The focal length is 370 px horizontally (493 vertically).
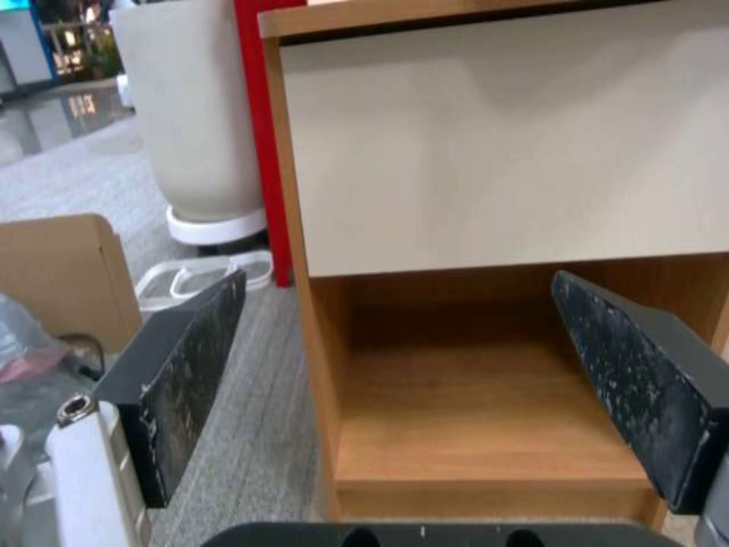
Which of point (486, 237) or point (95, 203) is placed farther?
point (95, 203)

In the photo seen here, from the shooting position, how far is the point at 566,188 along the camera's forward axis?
0.947ft

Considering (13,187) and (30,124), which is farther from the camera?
(30,124)

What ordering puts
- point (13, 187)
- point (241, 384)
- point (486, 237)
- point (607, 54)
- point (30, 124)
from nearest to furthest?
point (607, 54) → point (486, 237) → point (241, 384) → point (13, 187) → point (30, 124)

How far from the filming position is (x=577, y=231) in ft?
0.987

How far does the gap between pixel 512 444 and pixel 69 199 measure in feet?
6.270

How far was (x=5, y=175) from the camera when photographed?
201.3 centimetres

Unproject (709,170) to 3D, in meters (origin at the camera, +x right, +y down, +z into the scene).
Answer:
(0.254, -0.056, 0.271)

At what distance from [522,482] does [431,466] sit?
10.0 centimetres

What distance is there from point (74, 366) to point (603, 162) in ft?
2.130

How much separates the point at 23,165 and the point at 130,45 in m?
2.011

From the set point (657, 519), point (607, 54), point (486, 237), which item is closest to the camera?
point (607, 54)

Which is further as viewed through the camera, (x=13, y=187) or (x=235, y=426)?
(x=13, y=187)

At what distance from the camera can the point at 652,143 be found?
0.882 ft

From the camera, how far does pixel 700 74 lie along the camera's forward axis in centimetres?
24.9

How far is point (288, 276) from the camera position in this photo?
2.929 ft

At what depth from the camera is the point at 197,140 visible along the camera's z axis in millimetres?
872

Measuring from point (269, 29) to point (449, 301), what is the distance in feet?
1.621

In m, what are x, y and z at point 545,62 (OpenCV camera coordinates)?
(0.126, -0.110, 0.257)

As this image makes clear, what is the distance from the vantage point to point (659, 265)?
40.0 centimetres

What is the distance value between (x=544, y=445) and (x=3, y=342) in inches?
23.66

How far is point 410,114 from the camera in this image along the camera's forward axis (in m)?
0.278

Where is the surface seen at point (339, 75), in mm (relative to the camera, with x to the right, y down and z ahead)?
(-19, -108, 271)
